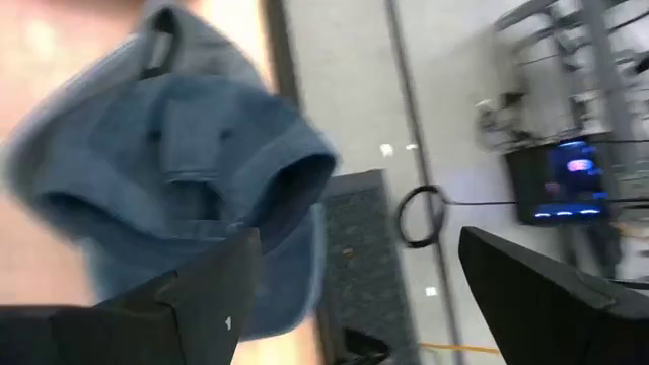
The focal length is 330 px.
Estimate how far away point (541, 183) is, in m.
1.865
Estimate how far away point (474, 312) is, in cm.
172.9
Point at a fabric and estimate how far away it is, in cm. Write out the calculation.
Location: (169, 158)
Endpoints: (86, 72), (298, 323)
Apparent size = √((298 - 86)² + (323 - 72)²) = 329 px
Actual size ≈ 24.2 cm
Distance from the camera = focal length · actual size / apparent size = 330 · 24.2 / 329 = 24.3 cm
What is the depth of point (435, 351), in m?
1.551
